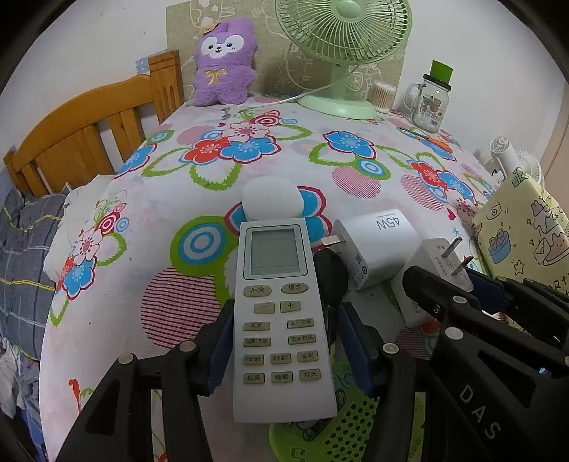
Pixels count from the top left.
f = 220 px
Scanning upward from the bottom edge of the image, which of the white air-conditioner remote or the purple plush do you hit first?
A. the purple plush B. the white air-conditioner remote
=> B
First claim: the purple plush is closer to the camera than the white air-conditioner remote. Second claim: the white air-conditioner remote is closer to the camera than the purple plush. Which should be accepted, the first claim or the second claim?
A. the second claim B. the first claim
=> A
